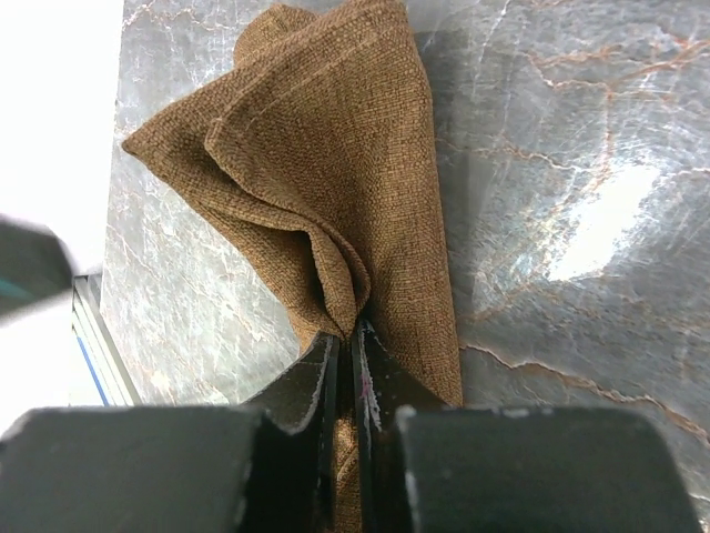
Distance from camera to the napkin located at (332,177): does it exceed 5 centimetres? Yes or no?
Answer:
yes
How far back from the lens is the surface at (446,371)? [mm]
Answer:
132 millimetres from the camera.
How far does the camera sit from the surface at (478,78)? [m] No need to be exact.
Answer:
That's 0.12 metres.
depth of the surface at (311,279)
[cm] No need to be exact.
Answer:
14 centimetres or so.
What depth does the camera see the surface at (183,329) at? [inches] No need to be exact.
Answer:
It's roughly 11 inches from the lens.
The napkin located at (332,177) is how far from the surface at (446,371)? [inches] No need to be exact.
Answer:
Estimated: 3 inches.
